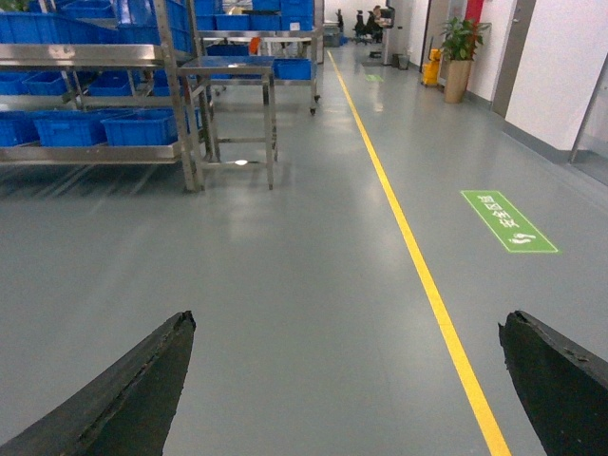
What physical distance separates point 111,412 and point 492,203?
2.684m

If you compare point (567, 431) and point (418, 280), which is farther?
point (418, 280)

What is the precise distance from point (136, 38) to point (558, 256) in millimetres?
2753

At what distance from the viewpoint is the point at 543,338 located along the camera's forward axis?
8.8cm

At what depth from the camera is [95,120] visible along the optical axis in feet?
7.555

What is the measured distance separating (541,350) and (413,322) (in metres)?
1.500

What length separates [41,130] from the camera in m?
2.251

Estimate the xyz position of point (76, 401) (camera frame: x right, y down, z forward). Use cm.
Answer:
(-4.1, 2.9, 6.7)

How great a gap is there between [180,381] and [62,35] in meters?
2.593

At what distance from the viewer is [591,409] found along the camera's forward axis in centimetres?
7.4

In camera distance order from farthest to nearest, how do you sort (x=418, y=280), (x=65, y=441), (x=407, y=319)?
(x=418, y=280), (x=407, y=319), (x=65, y=441)

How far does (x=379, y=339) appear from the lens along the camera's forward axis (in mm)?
1433

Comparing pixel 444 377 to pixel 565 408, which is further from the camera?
pixel 444 377

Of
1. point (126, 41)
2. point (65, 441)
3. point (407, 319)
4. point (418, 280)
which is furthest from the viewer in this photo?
point (126, 41)

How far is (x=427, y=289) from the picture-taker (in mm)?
1690

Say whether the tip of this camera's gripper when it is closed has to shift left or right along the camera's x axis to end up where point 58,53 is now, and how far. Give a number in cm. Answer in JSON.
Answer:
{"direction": "left", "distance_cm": 132.0}

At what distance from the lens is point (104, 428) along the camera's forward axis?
6.3 centimetres

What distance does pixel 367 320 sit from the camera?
4.987 feet

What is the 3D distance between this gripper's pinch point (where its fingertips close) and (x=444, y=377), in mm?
1344

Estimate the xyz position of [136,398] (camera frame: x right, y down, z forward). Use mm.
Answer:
(-33, 31, 72)

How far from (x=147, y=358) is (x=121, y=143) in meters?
2.519

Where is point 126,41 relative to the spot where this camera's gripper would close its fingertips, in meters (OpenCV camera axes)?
(-1.171, -1.259, 2.304)

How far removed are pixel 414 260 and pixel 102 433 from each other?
1905 mm

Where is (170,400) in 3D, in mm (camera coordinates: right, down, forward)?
(-32, 37, 87)

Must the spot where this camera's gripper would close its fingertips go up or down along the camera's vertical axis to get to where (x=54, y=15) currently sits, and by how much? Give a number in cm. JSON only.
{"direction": "up", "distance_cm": 116.6}

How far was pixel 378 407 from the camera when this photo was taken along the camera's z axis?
1190 millimetres

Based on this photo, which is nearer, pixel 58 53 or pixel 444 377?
pixel 444 377
